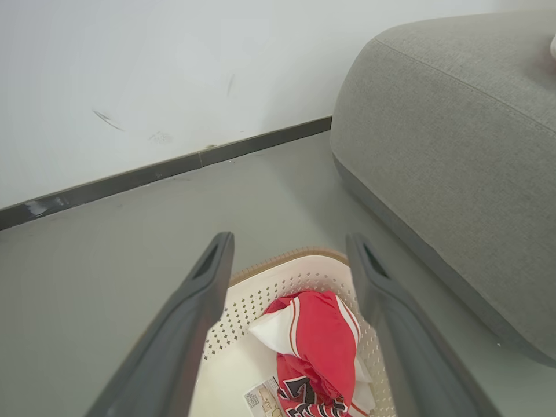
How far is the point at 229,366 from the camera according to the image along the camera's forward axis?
42.2cm

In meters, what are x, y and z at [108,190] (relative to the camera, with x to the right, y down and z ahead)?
(-0.399, -0.041, 0.681)

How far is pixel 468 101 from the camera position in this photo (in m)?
0.34

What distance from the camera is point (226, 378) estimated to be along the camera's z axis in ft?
1.35

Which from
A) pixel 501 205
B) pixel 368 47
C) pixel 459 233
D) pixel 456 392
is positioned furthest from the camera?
pixel 368 47

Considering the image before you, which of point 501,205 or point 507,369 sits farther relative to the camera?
point 507,369

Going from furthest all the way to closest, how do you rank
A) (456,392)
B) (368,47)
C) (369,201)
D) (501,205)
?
(369,201)
(368,47)
(501,205)
(456,392)

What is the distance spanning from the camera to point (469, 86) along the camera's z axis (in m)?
0.34

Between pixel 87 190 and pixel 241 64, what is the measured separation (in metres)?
0.45

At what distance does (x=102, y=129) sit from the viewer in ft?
1.97

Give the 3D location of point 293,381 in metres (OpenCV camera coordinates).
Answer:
(0.020, 0.229, 0.359)

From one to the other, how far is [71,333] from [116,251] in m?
0.17

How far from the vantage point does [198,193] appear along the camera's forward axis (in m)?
0.70

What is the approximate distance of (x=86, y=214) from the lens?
0.65m

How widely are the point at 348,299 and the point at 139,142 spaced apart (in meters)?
0.56

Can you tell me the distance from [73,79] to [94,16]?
0.380 feet

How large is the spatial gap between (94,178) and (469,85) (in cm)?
73.5

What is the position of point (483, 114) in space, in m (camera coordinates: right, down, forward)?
(0.252, -0.116, 0.329)

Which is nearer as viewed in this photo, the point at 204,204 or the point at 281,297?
the point at 281,297

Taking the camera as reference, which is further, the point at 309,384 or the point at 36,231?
the point at 36,231

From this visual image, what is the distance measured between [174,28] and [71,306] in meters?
0.54

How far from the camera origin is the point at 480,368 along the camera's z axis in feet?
1.39

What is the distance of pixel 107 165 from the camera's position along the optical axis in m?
0.65
